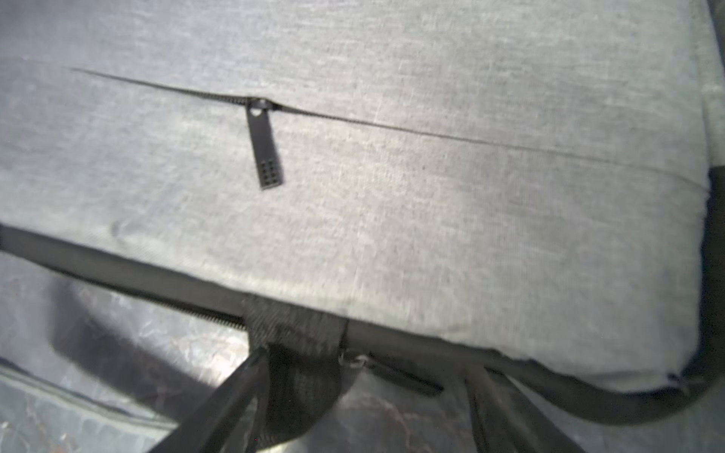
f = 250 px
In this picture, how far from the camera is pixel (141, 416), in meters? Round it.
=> 0.11 meters
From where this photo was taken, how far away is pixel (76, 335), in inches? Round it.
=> 5 inches
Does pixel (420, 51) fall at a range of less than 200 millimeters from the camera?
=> Yep
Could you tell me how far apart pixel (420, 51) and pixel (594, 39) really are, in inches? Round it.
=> 3 inches
